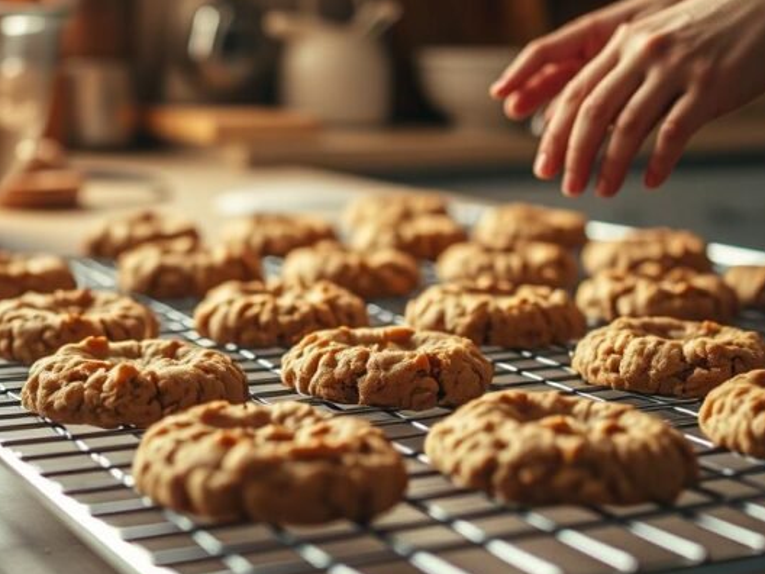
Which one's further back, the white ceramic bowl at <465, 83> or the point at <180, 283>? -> white ceramic bowl at <465, 83>
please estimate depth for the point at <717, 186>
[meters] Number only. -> 2.267
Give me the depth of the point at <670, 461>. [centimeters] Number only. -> 111.4
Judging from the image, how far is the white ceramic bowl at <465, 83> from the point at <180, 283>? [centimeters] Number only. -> 89.7
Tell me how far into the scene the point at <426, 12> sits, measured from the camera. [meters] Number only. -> 2.507
